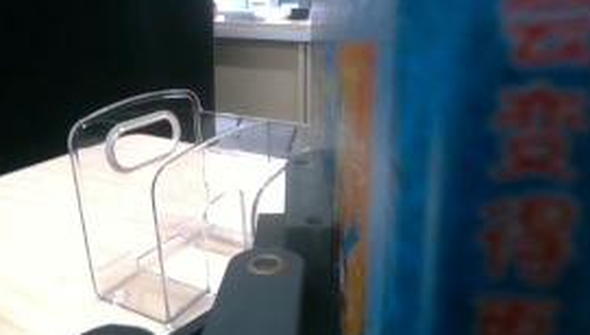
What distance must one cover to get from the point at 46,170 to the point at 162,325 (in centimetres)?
40.2

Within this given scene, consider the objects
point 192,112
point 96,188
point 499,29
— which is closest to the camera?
point 499,29

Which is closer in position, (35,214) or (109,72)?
(35,214)

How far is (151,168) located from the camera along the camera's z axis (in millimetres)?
390

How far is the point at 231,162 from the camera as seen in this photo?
0.378 metres

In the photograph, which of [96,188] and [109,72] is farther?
[109,72]

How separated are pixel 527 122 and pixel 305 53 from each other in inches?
70.64

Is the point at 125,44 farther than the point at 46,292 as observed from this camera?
Yes

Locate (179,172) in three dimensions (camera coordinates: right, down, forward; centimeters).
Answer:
(-7.9, 0.4, 32.6)

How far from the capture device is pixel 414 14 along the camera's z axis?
41mm

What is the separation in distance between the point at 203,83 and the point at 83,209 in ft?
4.601

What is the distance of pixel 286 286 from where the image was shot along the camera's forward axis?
7.6 centimetres

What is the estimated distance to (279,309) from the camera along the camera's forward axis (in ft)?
0.229

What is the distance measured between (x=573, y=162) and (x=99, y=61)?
172.9 centimetres

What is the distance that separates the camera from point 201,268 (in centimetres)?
36.8

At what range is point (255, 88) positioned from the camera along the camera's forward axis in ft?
6.368

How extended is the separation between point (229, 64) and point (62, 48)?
26.71 inches

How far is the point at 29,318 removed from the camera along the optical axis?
1.186 ft

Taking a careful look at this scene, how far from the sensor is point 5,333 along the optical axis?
34.7 cm

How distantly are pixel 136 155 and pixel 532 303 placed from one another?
1.200 feet

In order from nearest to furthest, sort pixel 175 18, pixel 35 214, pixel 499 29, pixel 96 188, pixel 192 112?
pixel 499 29 < pixel 96 188 < pixel 192 112 < pixel 35 214 < pixel 175 18

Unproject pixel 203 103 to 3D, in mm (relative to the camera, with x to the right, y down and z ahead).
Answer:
(-333, -235, 1723)

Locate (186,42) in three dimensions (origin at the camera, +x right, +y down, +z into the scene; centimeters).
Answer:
(-38.1, -43.9, 164.9)
